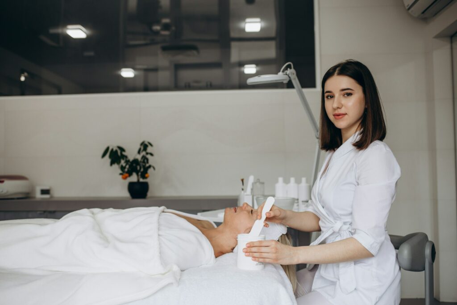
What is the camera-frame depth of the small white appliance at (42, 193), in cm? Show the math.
Edge pixels: (35, 192), (51, 192)
True size across the view ≈ 13.5 cm
Size in pixels = 51 - 35 = 16 px
Focal length ≈ 370 px
Distance = focal length · true size / size in pixels = 370 · 13.5 / 16 = 312.2 cm
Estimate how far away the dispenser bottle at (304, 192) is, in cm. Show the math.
Edge pixels: (304, 177), (304, 210)
True size across the view ≈ 20.0 cm
Size in pixels = 210 - 177 = 33 px
Distance = focal length · true size / size in pixels = 370 · 20.0 / 33 = 224.2 cm
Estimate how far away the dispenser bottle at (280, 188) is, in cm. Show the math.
Edge pixels: (280, 176), (280, 197)
True size across the view ≈ 13.1 cm
Size in pixels = 197 - 176 = 21 px
Distance = focal length · true size / size in pixels = 370 · 13.1 / 21 = 230.8 cm
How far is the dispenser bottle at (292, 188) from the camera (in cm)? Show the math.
Edge pixels: (292, 177), (292, 198)
True size across the view ≈ 13.0 cm
Size in pixels = 198 - 177 = 21 px
Distance = focal length · true size / size in pixels = 370 · 13.0 / 21 = 229.0 cm
